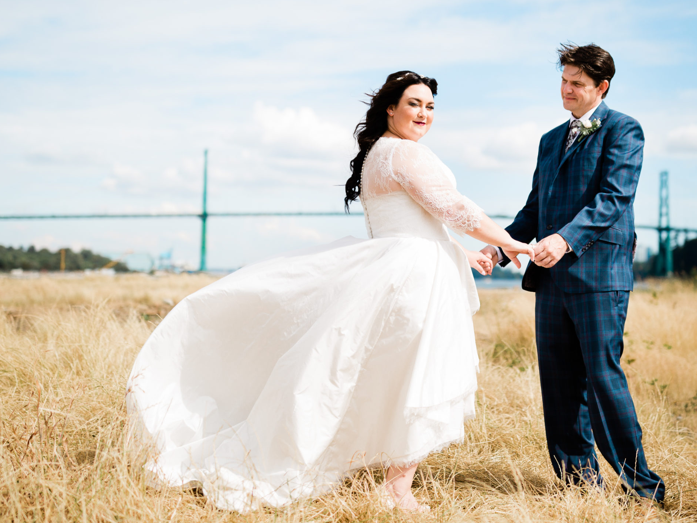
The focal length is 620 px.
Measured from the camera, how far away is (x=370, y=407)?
8.85ft

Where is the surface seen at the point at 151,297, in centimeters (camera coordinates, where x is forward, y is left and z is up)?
(1214, 378, -68)

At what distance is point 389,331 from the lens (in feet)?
8.72

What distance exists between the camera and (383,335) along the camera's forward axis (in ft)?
8.77

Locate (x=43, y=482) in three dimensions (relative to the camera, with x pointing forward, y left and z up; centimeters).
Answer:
(233, 111, -80)

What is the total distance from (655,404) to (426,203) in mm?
2894

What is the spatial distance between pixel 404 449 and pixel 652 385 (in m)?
3.40

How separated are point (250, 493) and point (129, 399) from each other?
773mm

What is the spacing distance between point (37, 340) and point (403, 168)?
3.92 metres

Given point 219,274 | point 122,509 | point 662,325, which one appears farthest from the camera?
point 219,274

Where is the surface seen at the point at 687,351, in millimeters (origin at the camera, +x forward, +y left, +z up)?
(6293, -3479, -916)

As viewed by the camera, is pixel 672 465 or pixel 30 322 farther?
pixel 30 322

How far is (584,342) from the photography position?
2690mm

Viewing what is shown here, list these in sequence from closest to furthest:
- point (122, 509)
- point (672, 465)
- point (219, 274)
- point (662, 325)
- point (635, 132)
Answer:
point (122, 509) < point (635, 132) < point (672, 465) < point (662, 325) < point (219, 274)

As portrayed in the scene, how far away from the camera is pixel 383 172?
2.76 m

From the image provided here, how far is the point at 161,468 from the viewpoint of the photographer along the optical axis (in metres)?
2.70

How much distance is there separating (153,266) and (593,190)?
27.1 m

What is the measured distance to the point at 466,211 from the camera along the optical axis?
2709mm

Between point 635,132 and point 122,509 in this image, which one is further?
point 635,132

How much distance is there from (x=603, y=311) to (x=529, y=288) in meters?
0.40

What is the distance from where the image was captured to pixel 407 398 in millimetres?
2530

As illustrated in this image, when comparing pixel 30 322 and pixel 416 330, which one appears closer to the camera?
pixel 416 330

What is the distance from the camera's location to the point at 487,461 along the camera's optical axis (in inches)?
134
